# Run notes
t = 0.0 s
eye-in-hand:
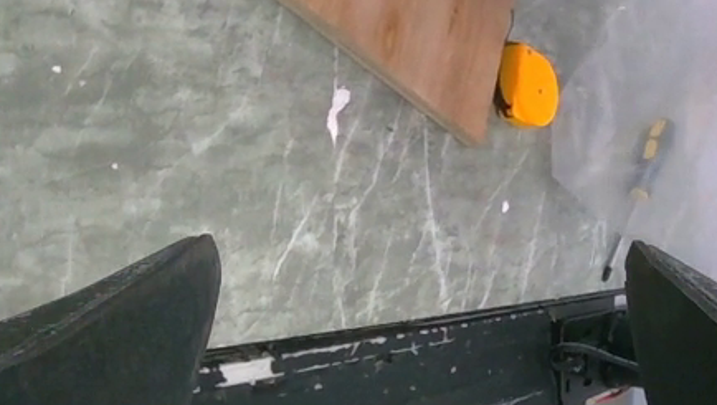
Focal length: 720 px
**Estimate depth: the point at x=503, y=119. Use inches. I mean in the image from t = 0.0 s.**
20.5 inches.

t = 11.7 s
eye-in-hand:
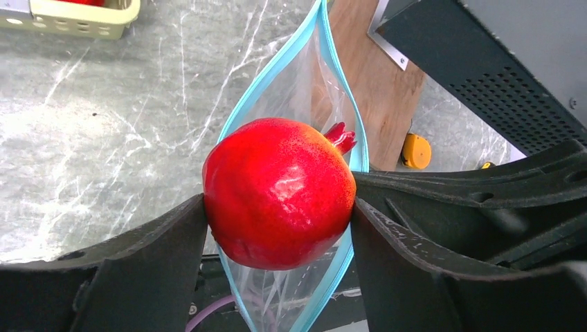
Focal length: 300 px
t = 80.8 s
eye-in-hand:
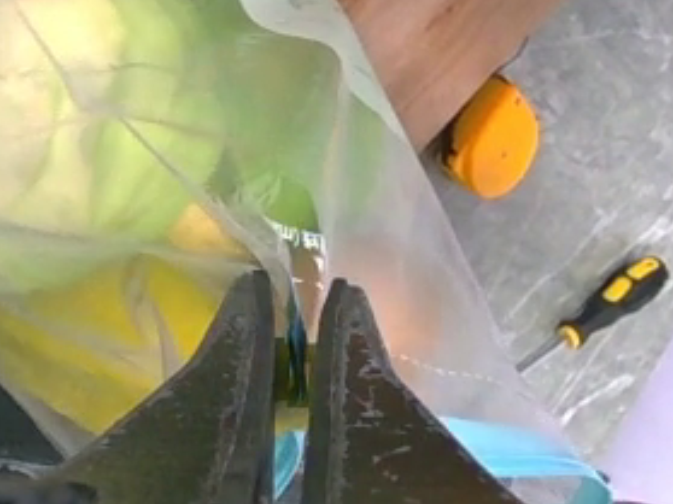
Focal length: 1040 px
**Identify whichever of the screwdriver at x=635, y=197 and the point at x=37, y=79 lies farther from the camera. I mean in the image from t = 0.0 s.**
The screwdriver at x=635, y=197.

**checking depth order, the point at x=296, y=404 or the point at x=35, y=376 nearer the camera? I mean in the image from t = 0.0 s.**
The point at x=35, y=376.

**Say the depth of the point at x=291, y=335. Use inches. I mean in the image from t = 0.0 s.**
14.9 inches.

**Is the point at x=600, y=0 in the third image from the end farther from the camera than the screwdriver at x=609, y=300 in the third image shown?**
No.

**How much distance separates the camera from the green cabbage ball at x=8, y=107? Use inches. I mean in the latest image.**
8.1 inches.

